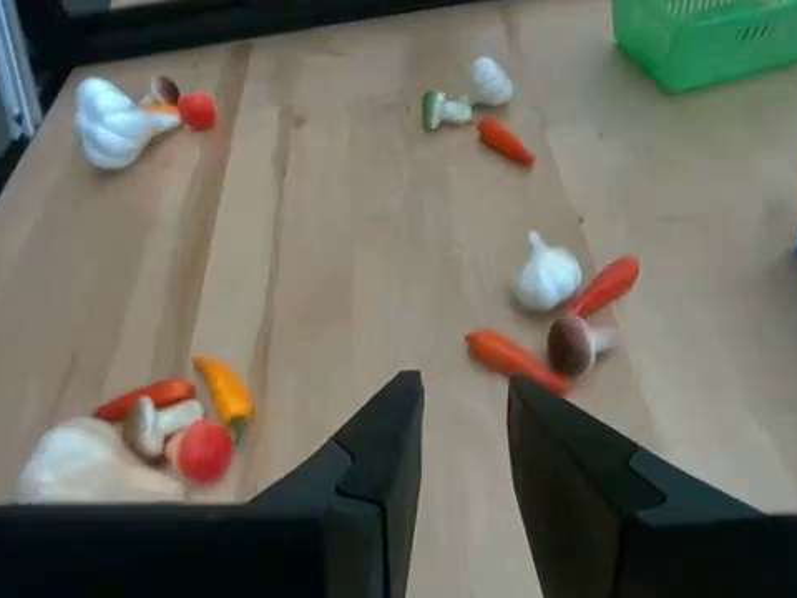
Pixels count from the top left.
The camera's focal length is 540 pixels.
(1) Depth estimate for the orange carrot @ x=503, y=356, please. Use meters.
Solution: 0.266 m.
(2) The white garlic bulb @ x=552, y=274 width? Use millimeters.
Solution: 30 mm.
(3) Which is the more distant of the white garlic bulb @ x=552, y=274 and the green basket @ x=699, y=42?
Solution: The green basket.
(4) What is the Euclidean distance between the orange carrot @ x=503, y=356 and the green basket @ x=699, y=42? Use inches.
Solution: 10.2 in.
